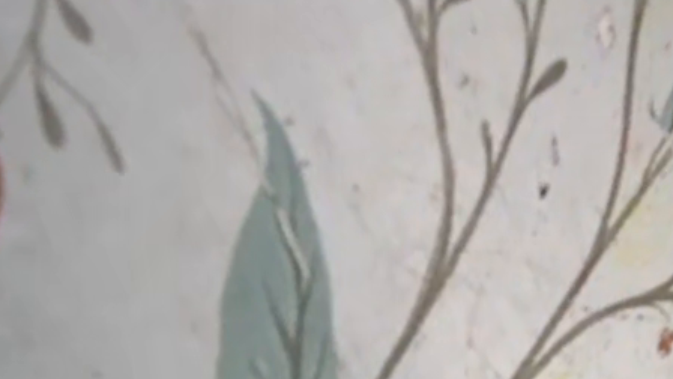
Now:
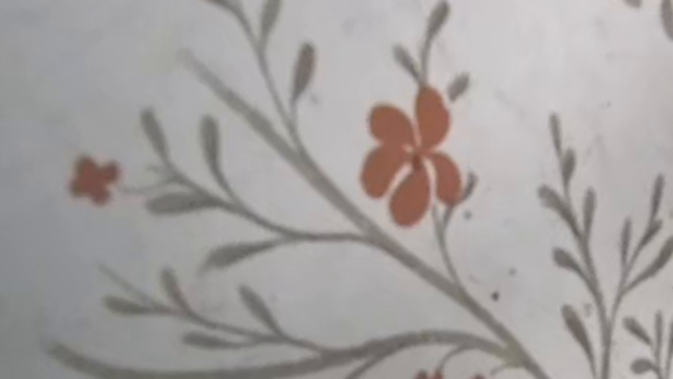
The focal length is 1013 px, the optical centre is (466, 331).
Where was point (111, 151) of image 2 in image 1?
out of view
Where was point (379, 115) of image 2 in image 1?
out of view
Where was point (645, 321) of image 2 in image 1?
out of view
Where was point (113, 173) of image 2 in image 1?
out of view
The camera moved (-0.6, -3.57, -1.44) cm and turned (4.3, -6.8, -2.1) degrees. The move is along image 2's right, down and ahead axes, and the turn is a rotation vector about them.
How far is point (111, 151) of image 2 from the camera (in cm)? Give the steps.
Same point in image 1: out of view, so can't triangulate
Depth ≈ 8.9 cm
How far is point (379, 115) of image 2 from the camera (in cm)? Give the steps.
Same point in image 1: out of view, so can't triangulate
Depth ≈ 10.4 cm
